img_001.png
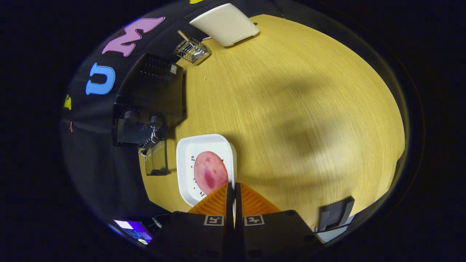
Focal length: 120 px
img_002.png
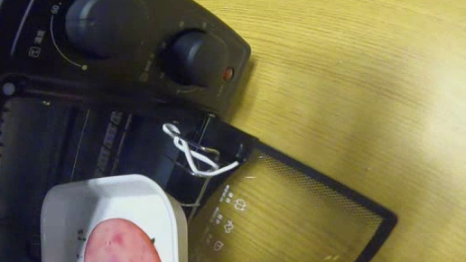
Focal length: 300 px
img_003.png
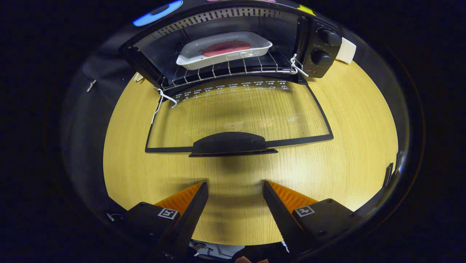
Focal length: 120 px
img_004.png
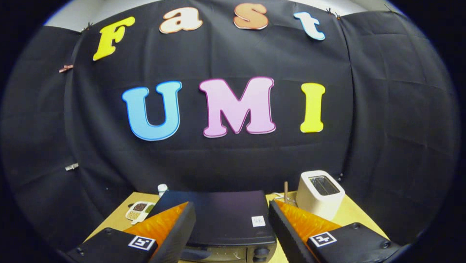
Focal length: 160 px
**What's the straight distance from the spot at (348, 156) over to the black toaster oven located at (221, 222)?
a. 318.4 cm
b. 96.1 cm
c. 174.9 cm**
b. 96.1 cm

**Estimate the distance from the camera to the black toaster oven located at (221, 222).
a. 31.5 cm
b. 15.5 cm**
a. 31.5 cm

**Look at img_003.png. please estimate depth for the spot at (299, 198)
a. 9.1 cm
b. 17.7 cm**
a. 9.1 cm

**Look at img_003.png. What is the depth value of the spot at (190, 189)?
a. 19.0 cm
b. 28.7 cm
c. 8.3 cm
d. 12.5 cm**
d. 12.5 cm

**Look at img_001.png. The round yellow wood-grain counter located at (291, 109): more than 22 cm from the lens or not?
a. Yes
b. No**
b. No

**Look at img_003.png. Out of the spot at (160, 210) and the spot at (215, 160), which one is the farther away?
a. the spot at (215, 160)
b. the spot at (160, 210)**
a. the spot at (215, 160)

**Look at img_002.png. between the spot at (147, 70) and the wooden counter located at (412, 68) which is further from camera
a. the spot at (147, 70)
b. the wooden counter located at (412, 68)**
b. the wooden counter located at (412, 68)

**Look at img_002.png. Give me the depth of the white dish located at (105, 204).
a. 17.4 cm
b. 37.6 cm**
a. 17.4 cm

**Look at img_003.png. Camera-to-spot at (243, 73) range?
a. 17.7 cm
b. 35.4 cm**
a. 17.7 cm

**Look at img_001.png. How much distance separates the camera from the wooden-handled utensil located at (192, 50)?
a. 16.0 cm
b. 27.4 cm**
b. 27.4 cm

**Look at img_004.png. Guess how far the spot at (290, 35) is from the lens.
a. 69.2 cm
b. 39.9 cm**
a. 69.2 cm

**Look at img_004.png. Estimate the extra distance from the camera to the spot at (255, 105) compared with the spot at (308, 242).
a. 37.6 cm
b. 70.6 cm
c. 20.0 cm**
b. 70.6 cm

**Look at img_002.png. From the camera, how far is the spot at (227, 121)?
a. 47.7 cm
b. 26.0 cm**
b. 26.0 cm

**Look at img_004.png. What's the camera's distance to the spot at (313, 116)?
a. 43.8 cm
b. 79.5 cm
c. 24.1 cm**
b. 79.5 cm

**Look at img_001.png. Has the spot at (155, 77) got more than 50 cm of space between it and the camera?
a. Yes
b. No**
b. No

